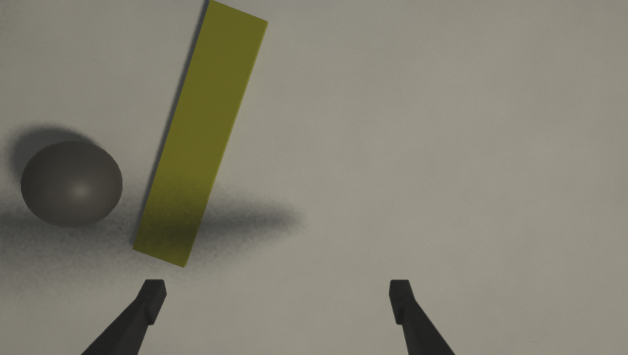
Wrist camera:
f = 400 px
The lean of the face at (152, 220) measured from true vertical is 90 deg.
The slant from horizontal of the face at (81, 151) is 69 deg.
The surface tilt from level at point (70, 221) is 50 deg.
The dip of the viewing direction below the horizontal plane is 80 deg.
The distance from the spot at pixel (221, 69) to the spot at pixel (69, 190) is 0.083m.
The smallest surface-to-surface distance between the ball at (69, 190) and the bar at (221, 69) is 0.012m.
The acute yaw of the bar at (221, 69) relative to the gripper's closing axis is 70 deg.
